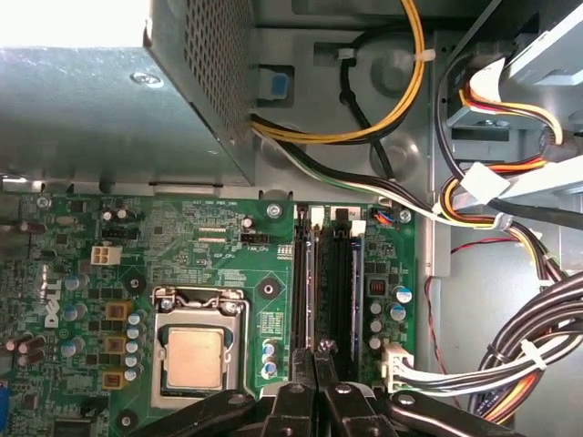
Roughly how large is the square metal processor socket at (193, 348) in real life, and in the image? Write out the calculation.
Real span ≈ 3.2 cm
Endpoints: (192, 388), (195, 327)
Span in pixels = √((195 − 192)² + (388 − 327)²) = 61 px
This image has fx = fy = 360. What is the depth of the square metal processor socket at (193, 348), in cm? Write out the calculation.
Distance from the camera = focal length × real span ÷ span in pixels = 360 × 3.2 ÷ 61 = 18.9 cm
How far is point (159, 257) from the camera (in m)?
0.20
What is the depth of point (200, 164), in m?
0.16
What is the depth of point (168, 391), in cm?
19.2
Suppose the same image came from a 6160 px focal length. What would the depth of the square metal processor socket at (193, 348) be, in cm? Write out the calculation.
Distance from the camera = focal length × real span ÷ span in pixels = 6160 × 3.2 ÷ 61 = 323.1 cm
